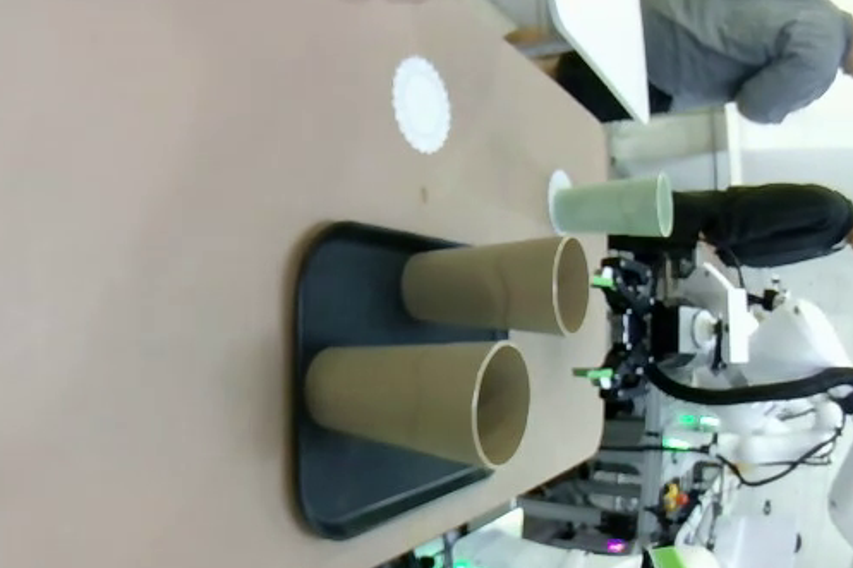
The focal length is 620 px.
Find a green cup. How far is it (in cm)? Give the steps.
Pixel: (611, 205)
Edge pixels: (609, 234), (612, 180)
Size in the image = √((612 - 609)² + (234 - 180)²) = 54 px
Actual size ≈ 7.4 cm
Depth = focal length · actual size / size in the image = 620 · 7.4 / 54 = 85.0 cm
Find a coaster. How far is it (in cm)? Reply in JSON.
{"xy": [560, 194], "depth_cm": 86.7}
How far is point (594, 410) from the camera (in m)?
1.04
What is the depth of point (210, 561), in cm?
39.9
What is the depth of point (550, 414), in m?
0.89
